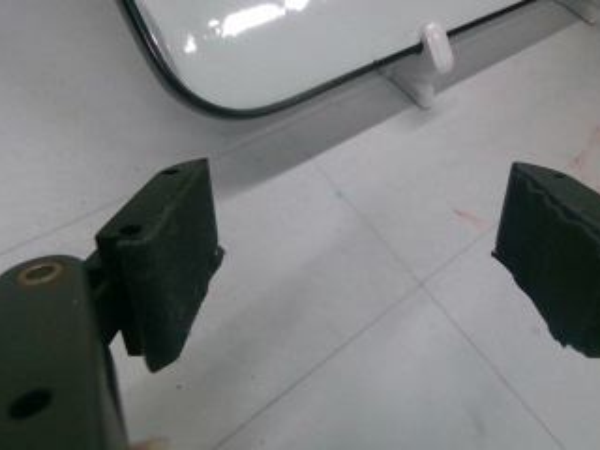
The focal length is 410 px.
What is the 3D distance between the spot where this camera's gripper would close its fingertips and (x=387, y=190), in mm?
74

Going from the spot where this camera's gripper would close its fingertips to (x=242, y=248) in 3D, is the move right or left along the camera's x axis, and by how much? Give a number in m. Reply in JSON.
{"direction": "left", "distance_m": 0.035}

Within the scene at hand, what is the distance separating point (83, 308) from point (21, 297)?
11 mm

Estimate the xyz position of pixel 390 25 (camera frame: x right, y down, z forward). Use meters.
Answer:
(0.039, -0.086, 0.171)

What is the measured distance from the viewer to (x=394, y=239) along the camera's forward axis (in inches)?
6.46

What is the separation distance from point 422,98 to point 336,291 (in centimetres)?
11.3

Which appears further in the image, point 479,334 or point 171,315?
point 479,334

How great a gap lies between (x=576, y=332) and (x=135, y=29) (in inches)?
5.70

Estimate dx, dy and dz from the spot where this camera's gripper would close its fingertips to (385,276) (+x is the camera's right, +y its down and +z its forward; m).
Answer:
(0.019, 0.024, 0.048)

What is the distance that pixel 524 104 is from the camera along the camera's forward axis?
21.7 centimetres

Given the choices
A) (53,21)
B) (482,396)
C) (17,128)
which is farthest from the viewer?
(53,21)

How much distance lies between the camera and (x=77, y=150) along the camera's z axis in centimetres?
16.9

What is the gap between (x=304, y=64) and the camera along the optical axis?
0.155 meters

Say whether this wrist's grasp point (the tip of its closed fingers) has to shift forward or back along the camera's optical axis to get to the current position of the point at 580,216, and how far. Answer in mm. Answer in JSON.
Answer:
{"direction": "back", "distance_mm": 31}

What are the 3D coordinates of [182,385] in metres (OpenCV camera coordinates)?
(-0.036, 0.050, 0.129)

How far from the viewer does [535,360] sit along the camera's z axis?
5.66 inches

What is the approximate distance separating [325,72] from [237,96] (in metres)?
0.038

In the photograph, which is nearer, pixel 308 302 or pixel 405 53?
pixel 308 302

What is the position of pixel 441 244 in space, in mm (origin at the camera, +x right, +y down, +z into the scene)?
(59, 8, 165)

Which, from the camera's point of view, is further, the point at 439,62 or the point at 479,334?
the point at 439,62

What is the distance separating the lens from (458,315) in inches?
5.90

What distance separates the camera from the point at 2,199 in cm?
15.5

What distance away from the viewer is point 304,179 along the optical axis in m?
0.174

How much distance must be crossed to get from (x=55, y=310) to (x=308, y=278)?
96 millimetres

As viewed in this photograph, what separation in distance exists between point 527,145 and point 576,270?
14.8cm

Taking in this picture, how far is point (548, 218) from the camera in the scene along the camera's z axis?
0.276ft

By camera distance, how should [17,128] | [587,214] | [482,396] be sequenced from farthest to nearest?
[17,128], [482,396], [587,214]
